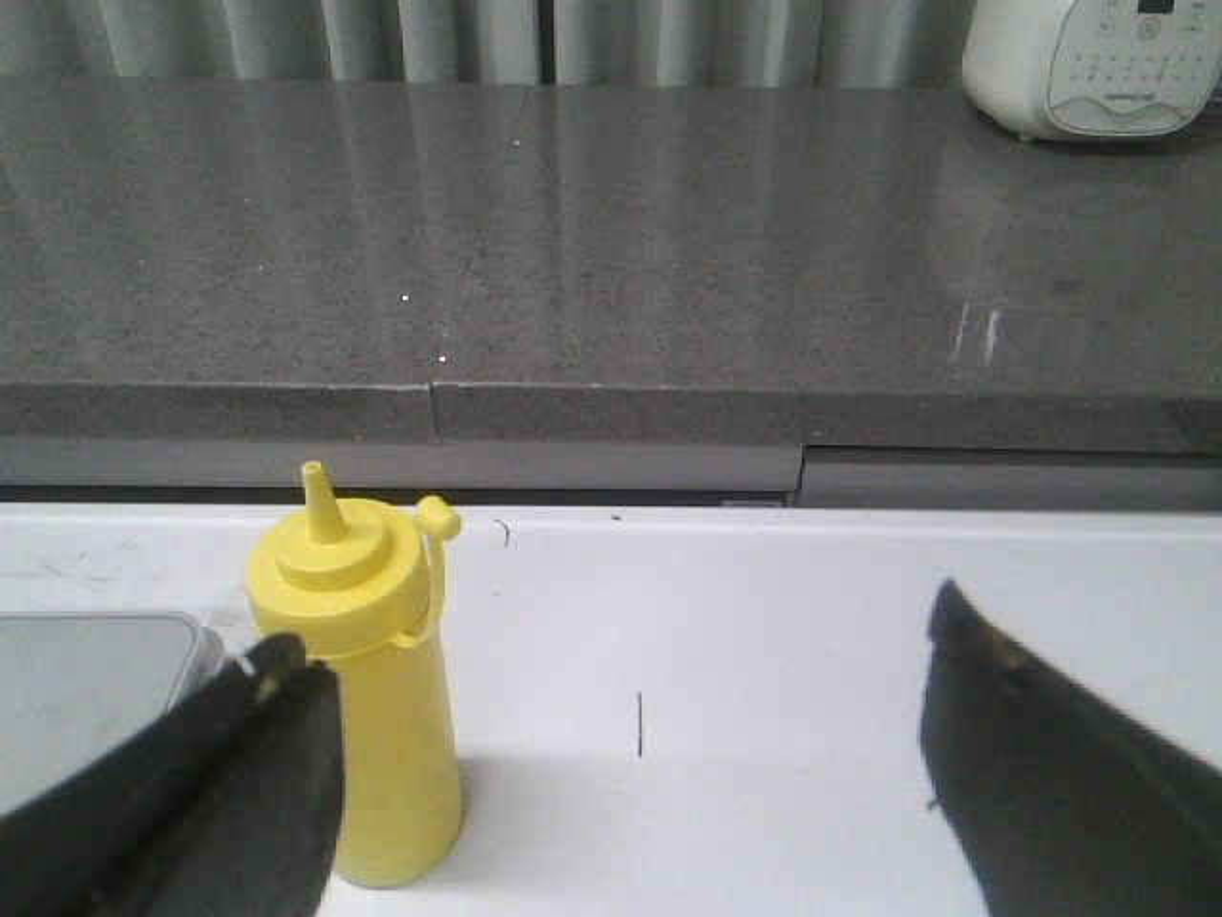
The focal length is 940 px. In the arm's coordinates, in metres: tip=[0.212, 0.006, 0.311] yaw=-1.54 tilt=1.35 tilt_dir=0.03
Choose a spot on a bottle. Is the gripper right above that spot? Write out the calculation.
Bottle: pixel (373, 707)
Where the gripper would land: below the image
Offset right in the image ≈ -0.090 m
Offset up in the image ≈ 0.142 m
Image right, in the arm's axes = (cos(yaw), sin(yaw)) = (cos(-1.54), sin(-1.54)) = (0.031, -1.000)
Image up, in the arm's axes = (-sin(yaw), cos(yaw)) = (1.000, 0.031)
Move = offset right × image right + offset up × image up = -0.090 × (0.031, -1.000) + 0.142 × (1.000, 0.031) = (0.139, 0.094) m
New position = tip + move = (0.212, 0.006) + (0.139, 0.094) = (0.351, 0.100) m
Distance to move = √(0.139² + 0.094²) = 0.168 m
Lined up (within 0.02 m)? 0.168 ≥ 0.02, so no
